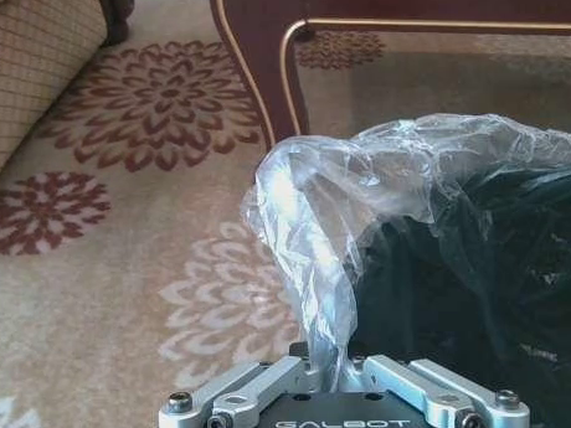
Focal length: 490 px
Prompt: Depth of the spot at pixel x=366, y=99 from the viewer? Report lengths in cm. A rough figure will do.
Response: About 114 centimeters.

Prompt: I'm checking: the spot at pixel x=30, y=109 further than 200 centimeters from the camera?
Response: No.

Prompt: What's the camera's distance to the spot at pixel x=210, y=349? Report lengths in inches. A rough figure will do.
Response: About 26 inches.

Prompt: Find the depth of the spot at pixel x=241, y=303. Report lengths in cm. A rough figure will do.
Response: About 71 centimeters.

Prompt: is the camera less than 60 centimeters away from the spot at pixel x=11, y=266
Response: No.

